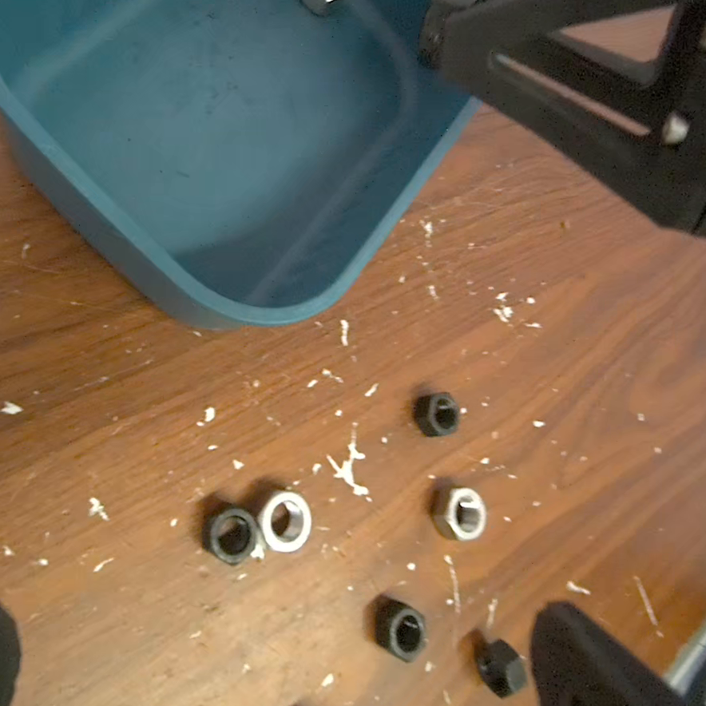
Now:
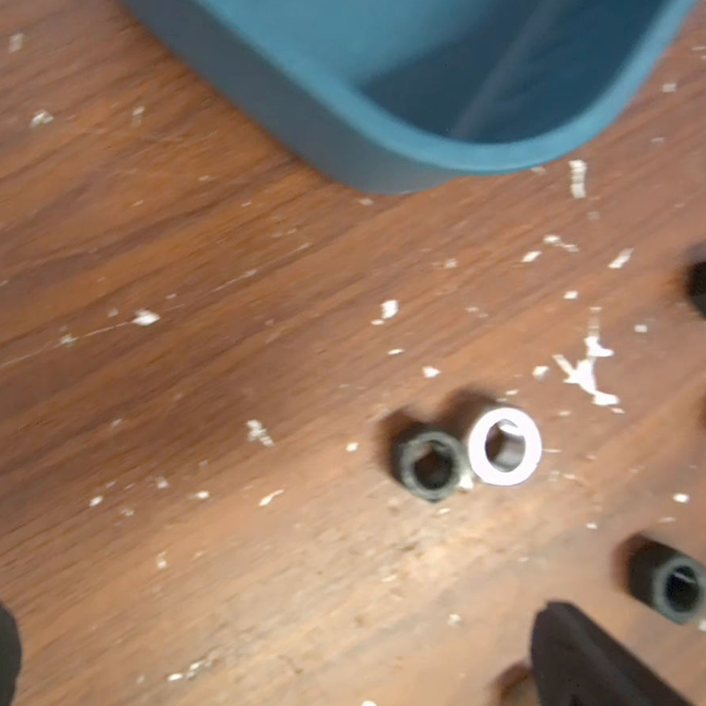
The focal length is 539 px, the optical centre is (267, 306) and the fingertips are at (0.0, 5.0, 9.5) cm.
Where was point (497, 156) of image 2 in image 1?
[266, 316]
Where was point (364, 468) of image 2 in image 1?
[182, 540]
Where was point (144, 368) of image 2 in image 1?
[4, 450]
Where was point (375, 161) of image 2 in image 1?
[195, 309]
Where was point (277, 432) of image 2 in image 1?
[113, 508]
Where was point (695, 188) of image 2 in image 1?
[417, 346]
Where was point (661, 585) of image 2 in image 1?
[394, 631]
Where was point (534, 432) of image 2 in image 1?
[307, 512]
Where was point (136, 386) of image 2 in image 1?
out of view
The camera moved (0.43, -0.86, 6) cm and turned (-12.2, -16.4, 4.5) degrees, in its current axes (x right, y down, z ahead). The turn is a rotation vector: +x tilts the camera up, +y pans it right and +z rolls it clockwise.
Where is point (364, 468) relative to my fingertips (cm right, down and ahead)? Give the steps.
Match in image 1: (182, 540)
Lens distortion: small, but non-square pixels can throw off triangulation
Depth ≈ 17.8 cm
Right of the camera ≈ 3.2 cm
Down from the camera ≈ 4.9 cm
From the fingertips = (right, down, depth) - fingertips = (3.2, 4.9, 17.8) - (0.0, 5.0, 9.5) = (3.2, -0.1, 8.3) cm
Between the fingers? no
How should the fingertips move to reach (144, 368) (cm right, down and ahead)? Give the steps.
Match in image 1: (4, 450)
Lens distortion: small
Without the rotation = (4, 450) rotated by (12.2, 16.4, -4.5) degrees = (188, 336)
Shift in x = 188 - 144 = 44 px
Pixels from centre = 188 - 267 = -79 px
Depth = (focal length × move right - pixels from centre × move ahead) / shift = (539 × 0.43 - (-79) × 6) / 44 = (231.77 - (-474)) / 44 = 705.77 / 44 = 16.0 cm
Right of the camera = (x - centre x) × depth / focal length = (144 - 267) × 16.0 / 539 = -3.7 cm
Down from the camera = (y - centre y) × depth / focal length = (368 - 306) × 16.0 / 539 = 1.8 cm
From the fingertips = (right, down, depth) - fingertips = (-3.7, 1.8, 16.0) - (0.0, 5.0, 9.5) = (-3.7, -3.2, 6.5) cm
Between the fingers? no
